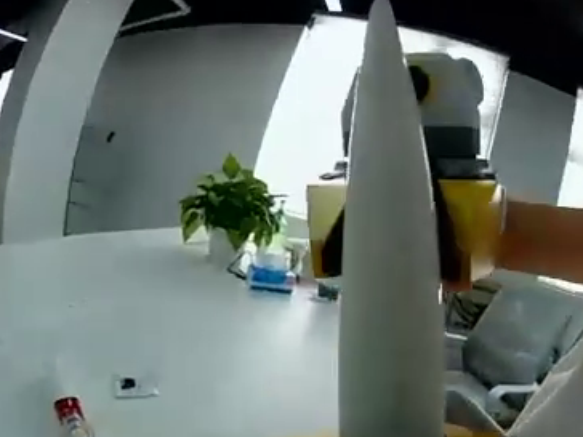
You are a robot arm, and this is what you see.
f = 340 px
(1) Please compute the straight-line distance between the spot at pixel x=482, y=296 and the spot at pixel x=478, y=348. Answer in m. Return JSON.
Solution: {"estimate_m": 0.7}
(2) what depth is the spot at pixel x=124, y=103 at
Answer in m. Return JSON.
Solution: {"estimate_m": 3.0}
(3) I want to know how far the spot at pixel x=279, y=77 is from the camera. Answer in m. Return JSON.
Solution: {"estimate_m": 2.7}
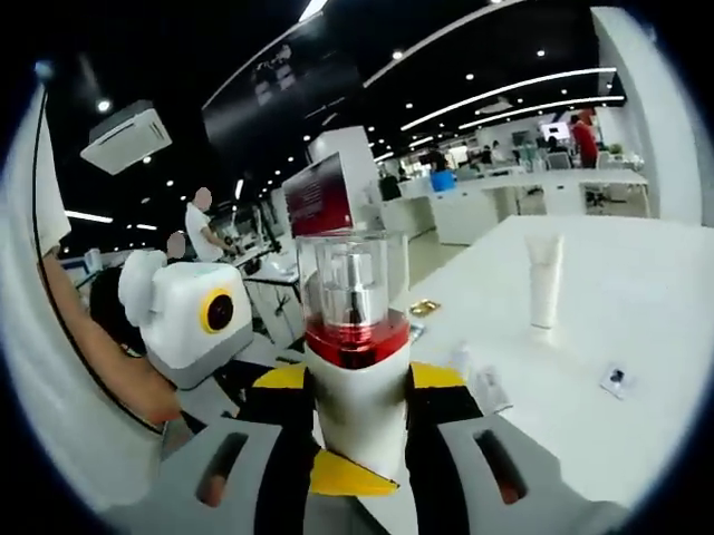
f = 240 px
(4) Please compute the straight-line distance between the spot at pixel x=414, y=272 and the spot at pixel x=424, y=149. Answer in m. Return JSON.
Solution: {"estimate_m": 3.6}
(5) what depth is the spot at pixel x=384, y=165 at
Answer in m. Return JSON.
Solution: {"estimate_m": 4.9}
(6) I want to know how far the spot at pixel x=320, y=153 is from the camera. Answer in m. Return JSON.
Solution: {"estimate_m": 4.6}
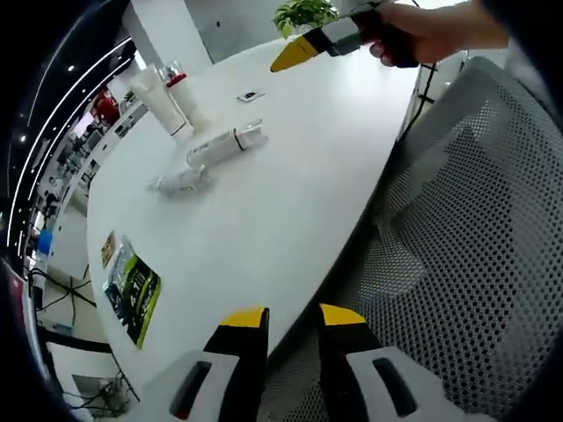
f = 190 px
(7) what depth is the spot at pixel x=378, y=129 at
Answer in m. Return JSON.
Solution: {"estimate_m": 0.2}
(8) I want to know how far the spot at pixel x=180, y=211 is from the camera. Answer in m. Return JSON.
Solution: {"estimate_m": 0.2}
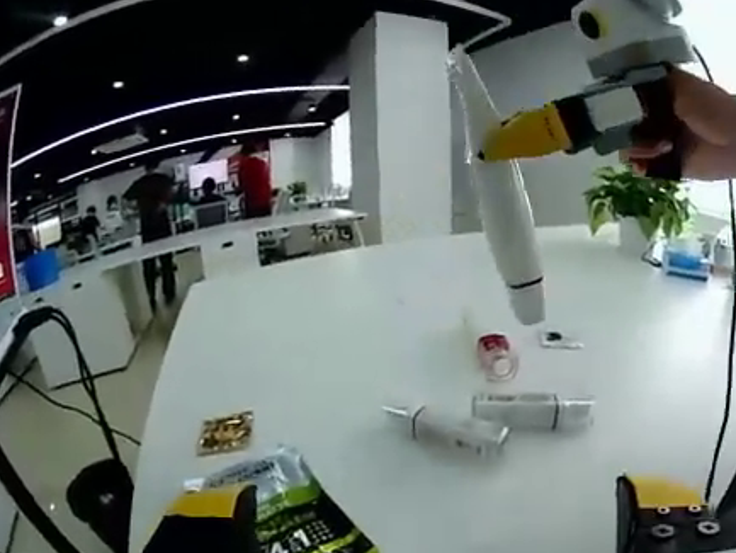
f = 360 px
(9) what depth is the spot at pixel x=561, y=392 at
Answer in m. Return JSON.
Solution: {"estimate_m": 0.3}
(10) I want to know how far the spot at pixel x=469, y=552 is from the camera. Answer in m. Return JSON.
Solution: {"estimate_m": 0.2}
